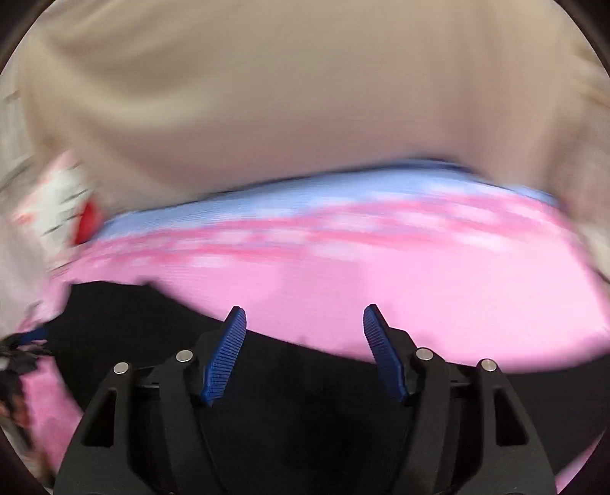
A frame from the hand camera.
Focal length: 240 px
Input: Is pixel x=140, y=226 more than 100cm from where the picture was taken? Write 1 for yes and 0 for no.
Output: 0
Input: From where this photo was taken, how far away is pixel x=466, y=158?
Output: ~31.0cm
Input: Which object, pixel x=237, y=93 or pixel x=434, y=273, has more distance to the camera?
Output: Pixel x=237, y=93
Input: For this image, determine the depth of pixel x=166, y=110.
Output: ~28.4cm
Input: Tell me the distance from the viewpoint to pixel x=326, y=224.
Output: ~33.0cm
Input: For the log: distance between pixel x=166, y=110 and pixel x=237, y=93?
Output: ~13.3cm
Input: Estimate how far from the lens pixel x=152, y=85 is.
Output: ~24.6cm
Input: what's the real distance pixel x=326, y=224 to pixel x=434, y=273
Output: ~16.4cm
